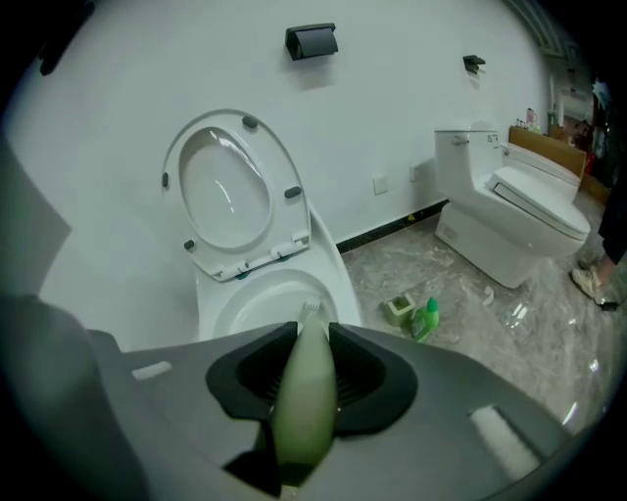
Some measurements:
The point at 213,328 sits 302 millimeters from the camera.
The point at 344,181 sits 629 millimeters from the camera.
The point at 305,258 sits 367 millimeters from the camera.
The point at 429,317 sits 329 millimeters from the camera.
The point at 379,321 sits 543 millimeters from the camera.
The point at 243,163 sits 291 millimeters from the camera.
